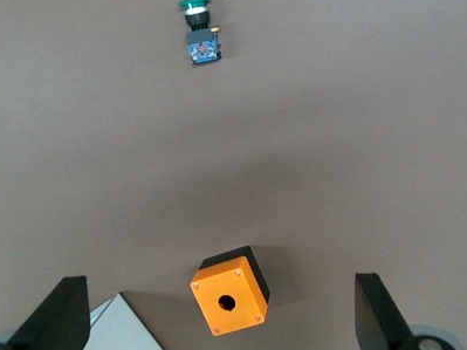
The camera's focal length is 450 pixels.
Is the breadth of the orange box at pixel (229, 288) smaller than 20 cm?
Yep

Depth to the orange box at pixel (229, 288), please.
~55.9 cm

